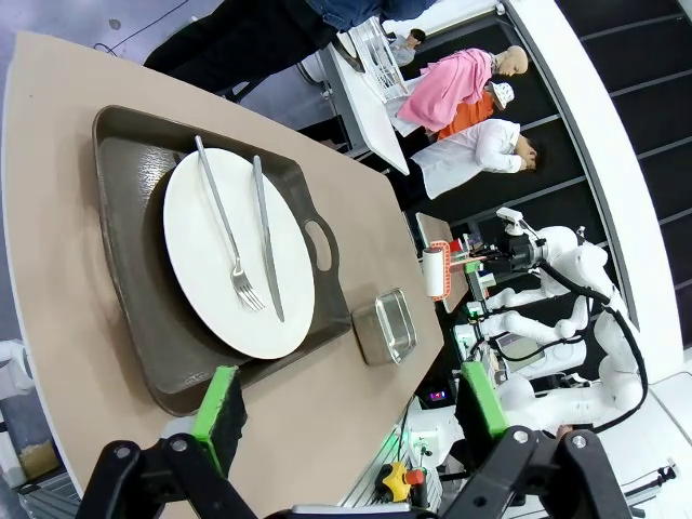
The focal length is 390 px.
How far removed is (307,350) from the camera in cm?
49.1

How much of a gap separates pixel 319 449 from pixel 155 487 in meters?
0.424

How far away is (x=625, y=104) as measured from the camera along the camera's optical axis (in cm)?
363.2

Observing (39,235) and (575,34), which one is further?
(575,34)

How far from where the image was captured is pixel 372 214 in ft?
3.239

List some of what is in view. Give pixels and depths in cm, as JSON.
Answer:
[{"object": "plate", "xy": [199, 270], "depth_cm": 37.1}]

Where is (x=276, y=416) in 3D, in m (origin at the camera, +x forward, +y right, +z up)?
(0.423, -0.078, -0.173)

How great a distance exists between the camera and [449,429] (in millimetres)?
1063

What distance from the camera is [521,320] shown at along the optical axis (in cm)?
194.8

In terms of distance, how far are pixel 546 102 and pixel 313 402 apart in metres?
5.202

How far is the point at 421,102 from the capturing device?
1986mm

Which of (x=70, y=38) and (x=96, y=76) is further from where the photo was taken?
(x=70, y=38)

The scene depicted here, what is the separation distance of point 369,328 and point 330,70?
42.16 inches

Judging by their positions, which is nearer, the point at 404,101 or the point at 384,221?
the point at 384,221

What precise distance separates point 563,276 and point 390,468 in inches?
25.08

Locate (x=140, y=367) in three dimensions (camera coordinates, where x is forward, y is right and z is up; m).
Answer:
(0.271, -0.159, -0.079)

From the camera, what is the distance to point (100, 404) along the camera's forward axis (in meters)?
0.243

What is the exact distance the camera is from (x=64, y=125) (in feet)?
0.902
